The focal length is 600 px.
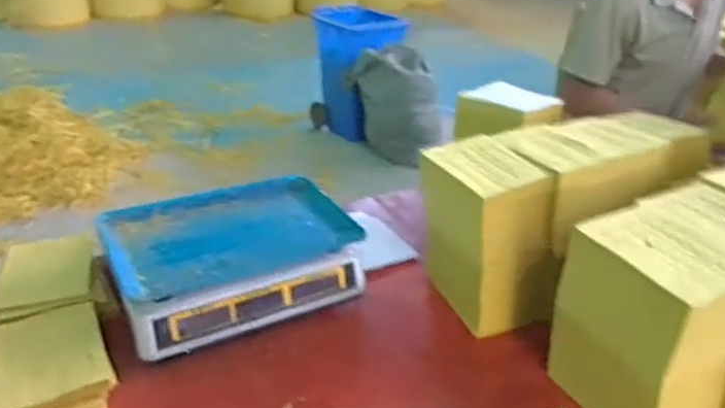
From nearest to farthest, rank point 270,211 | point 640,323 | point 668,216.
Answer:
point 640,323
point 668,216
point 270,211

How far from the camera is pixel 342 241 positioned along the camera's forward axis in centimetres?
85.6

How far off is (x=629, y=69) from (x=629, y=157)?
0.665m

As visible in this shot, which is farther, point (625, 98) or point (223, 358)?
point (625, 98)

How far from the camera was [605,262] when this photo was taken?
62.0 centimetres

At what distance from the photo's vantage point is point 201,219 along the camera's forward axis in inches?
35.22

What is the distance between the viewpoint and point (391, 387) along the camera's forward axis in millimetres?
746

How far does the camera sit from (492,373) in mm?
765

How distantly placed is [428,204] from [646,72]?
2.738 ft

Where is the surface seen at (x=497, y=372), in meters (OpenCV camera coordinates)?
(0.174, 0.216, 0.765)

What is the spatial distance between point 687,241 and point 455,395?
324mm

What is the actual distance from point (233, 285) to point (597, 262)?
1.479 feet

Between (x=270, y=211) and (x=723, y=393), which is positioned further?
(x=270, y=211)

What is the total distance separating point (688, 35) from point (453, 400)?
3.588 ft

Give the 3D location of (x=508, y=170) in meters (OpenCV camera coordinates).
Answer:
(0.195, -0.045, 0.786)

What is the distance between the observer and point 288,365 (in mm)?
779

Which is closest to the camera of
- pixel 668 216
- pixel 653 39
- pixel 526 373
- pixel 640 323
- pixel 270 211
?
pixel 640 323

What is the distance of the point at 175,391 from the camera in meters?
0.724

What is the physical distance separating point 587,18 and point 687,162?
2.140ft

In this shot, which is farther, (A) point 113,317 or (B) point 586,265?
(A) point 113,317

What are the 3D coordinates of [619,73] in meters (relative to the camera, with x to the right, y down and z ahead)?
(0.607, -0.307, 1.370)

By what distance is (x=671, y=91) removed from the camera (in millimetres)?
1398

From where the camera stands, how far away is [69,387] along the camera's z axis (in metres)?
0.686
